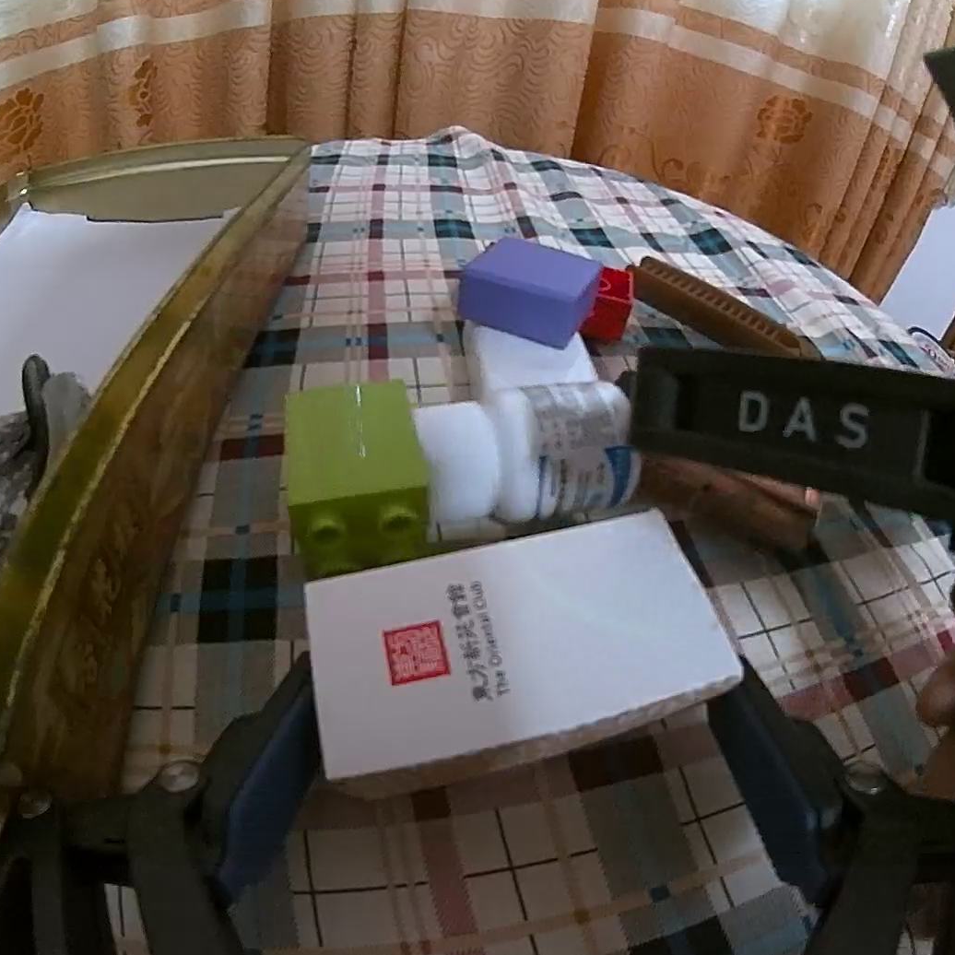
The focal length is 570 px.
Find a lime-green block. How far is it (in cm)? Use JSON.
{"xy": [352, 453], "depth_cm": 12.1}
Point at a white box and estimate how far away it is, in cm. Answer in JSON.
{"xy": [511, 652], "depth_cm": 9.7}
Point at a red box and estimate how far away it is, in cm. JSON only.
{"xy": [608, 319], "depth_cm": 21.0}
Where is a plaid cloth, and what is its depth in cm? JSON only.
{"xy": [587, 914], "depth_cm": 9.1}
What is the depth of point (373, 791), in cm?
9.1
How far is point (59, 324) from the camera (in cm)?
16.3
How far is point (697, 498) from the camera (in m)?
0.160
